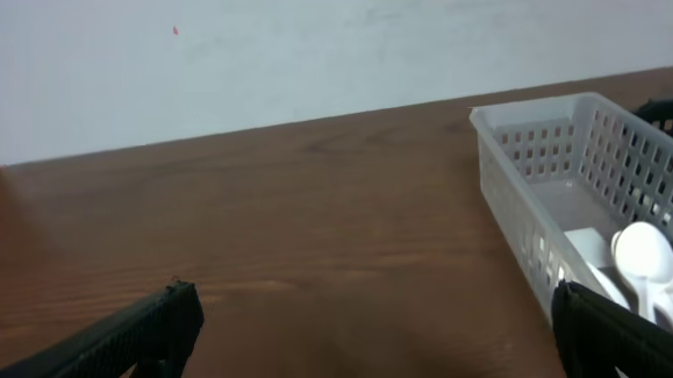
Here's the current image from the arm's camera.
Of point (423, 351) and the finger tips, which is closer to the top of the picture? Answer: the finger tips
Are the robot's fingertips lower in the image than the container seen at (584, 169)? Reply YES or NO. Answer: YES
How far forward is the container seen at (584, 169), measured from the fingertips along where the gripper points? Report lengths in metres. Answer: 0.277
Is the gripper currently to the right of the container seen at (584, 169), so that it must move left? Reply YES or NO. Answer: NO
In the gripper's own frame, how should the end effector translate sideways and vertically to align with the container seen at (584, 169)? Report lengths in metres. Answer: 0.219 right, 0.098 down
